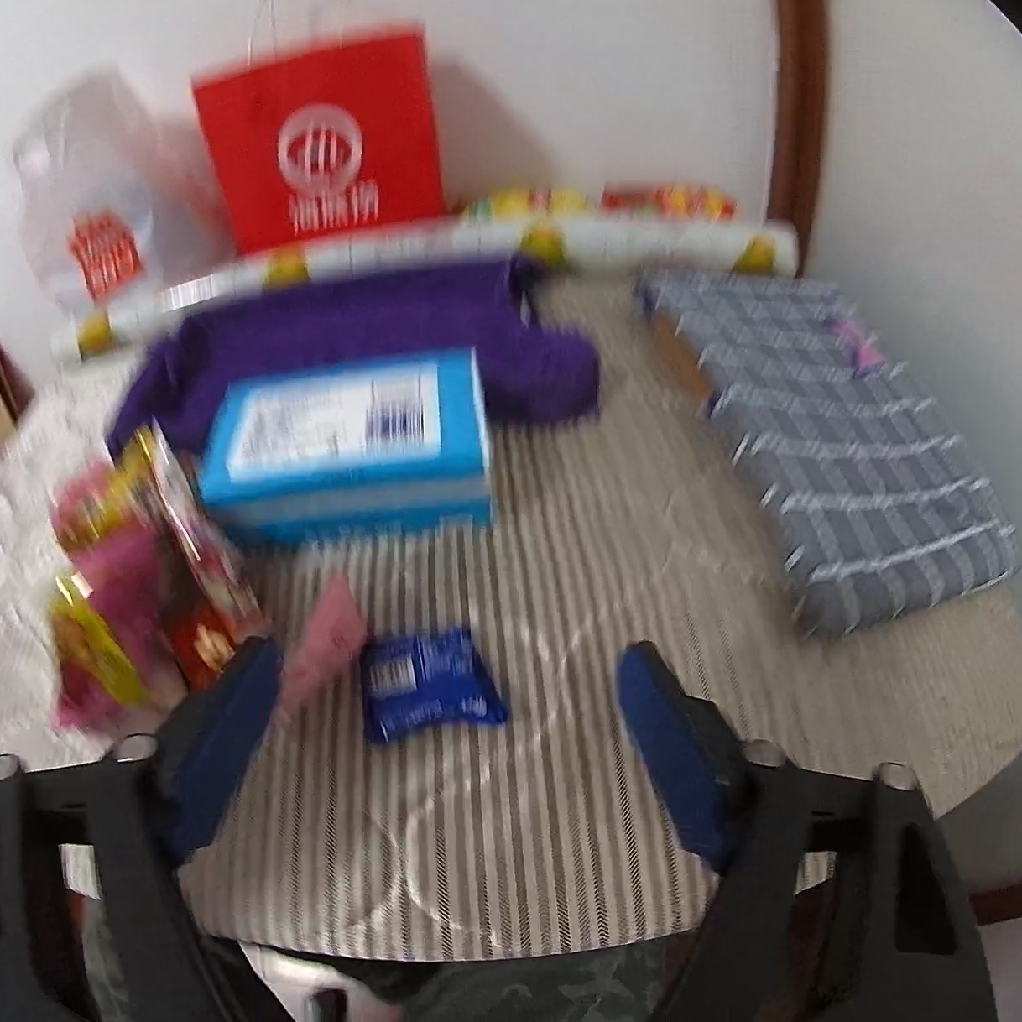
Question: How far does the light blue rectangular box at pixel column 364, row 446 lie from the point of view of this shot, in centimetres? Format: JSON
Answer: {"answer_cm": 26.1}

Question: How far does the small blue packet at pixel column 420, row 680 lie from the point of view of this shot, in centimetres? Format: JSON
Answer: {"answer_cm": 22.2}

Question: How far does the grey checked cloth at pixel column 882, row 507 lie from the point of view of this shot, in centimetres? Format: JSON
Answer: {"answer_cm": 23.8}

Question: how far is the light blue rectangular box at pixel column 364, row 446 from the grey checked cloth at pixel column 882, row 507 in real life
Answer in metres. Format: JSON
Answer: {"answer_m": 0.315}

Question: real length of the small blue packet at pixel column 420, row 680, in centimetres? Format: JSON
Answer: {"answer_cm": 5.8}

